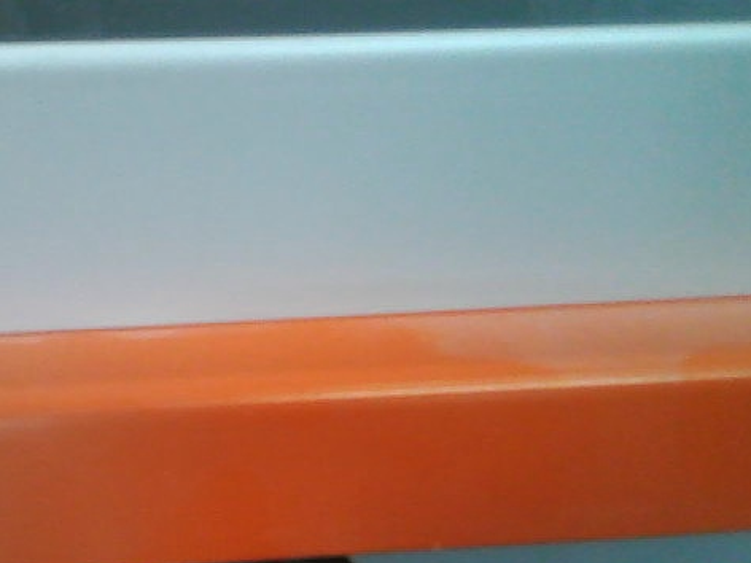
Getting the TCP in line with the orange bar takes 2 cm to the left and 3 cm up.
